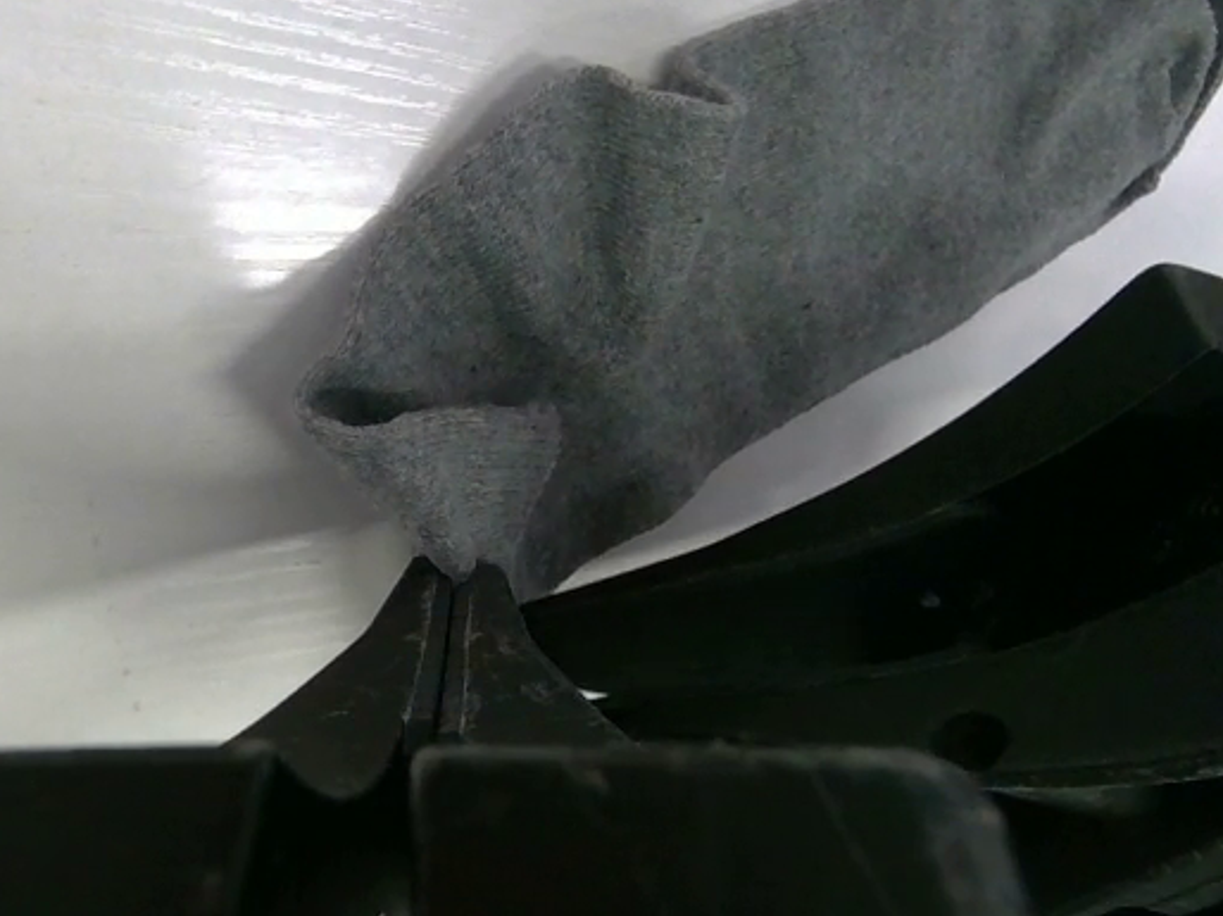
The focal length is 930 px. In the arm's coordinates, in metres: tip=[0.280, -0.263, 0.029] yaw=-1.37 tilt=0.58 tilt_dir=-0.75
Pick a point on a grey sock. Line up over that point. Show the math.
Grey sock: at (648, 272)
Where the gripper would land: (409, 518)
Offset right in the image ~ 0.035 m
Offset up in the image ~ 0.043 m
Image right, in the arm's axes = (cos(yaw), sin(yaw)) = (cos(-1.37), sin(-1.37)) = (0.199, -0.980)
Image up, in the arm's axes = (-sin(yaw), cos(yaw)) = (0.980, 0.199)
Move = offset right * image right + offset up * image up = 0.035 * (0.199, -0.980) + 0.043 * (0.980, 0.199) = (0.049, -0.026) m
Goal = tip + move = (0.280, -0.263) + (0.049, -0.026) = (0.329, -0.289) m
Distance to move = sqrt(0.049**2 + (-0.026)**2) = 0.055 m
Lined up already (within 0.02 m)? 0.055 >= 0.02, so no
